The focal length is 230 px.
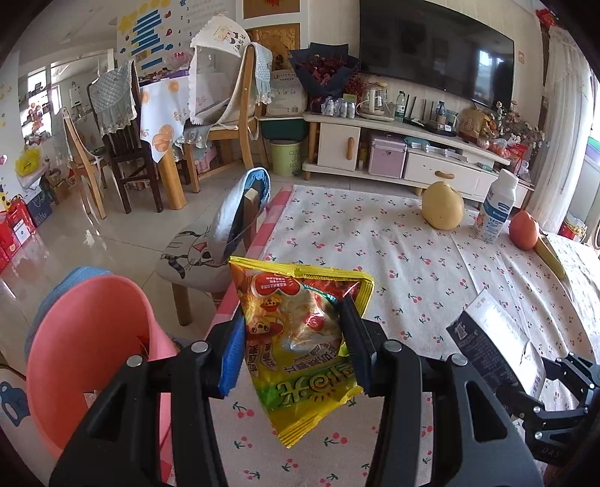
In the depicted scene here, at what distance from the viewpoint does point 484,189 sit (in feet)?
3.799

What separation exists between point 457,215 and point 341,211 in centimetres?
20.2

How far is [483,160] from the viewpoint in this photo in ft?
3.567

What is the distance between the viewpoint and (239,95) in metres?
1.006

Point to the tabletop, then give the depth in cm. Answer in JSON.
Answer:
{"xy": [375, 232], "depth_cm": 33.7}

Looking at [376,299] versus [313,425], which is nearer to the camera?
[313,425]

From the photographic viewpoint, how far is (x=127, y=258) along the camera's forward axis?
0.953m

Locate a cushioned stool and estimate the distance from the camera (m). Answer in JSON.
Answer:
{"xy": [194, 255], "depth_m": 0.572}

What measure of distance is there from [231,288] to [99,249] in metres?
1.338

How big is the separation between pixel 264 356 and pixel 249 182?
1.311 feet

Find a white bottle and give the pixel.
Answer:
(497, 209)

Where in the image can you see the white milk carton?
(494,337)

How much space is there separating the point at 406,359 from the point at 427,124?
1.578m

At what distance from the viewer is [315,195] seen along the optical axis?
0.422m

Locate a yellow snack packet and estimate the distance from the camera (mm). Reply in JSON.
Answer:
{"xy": [300, 337], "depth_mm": 100}

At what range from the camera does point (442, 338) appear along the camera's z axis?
0.194 metres

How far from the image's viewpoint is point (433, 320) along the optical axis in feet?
0.701

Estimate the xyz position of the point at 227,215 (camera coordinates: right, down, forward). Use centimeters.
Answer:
(-11.7, -5.0, 37.4)

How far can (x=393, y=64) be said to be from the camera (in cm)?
105.8

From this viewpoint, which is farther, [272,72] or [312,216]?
[272,72]

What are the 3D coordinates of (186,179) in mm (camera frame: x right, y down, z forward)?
(-788, -469, 1475)

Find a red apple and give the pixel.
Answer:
(525, 230)

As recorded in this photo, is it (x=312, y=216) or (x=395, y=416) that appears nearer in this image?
(x=395, y=416)
